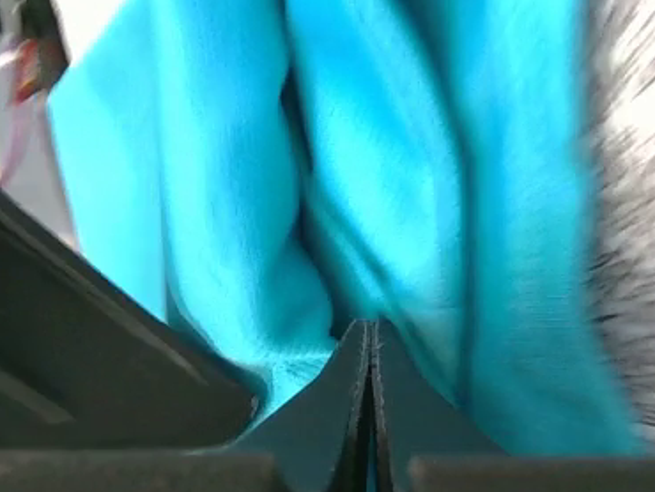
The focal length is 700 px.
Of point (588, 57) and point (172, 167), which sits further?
point (172, 167)

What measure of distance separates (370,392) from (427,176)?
4.3 cm

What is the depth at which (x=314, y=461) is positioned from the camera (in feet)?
0.25

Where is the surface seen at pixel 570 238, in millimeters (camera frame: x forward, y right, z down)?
(108, 39, -1)

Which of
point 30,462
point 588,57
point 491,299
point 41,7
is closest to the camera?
point 30,462

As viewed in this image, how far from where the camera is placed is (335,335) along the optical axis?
0.515ft

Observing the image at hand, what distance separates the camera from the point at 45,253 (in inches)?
4.86

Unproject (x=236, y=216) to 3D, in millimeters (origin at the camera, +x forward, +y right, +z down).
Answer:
(147, -19, -6)

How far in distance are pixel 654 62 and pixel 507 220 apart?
0.04 m

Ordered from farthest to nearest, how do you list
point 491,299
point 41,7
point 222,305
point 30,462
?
point 41,7 > point 222,305 > point 491,299 > point 30,462

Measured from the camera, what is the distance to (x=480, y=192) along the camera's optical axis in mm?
121

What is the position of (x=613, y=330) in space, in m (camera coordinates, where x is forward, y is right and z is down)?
(0.109, 0.046, 0.014)

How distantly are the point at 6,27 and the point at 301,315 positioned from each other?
1.135 feet

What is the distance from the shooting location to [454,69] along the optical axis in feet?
0.40

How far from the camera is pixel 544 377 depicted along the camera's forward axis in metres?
0.12

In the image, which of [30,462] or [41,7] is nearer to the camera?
[30,462]

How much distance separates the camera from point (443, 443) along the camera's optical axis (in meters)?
0.08

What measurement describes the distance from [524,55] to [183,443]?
9.4cm

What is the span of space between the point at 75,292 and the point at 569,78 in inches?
3.61

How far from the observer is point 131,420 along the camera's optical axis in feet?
0.43

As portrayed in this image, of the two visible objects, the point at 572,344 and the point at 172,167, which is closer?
the point at 572,344

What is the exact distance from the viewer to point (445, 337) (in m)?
0.13

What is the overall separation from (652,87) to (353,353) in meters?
0.06
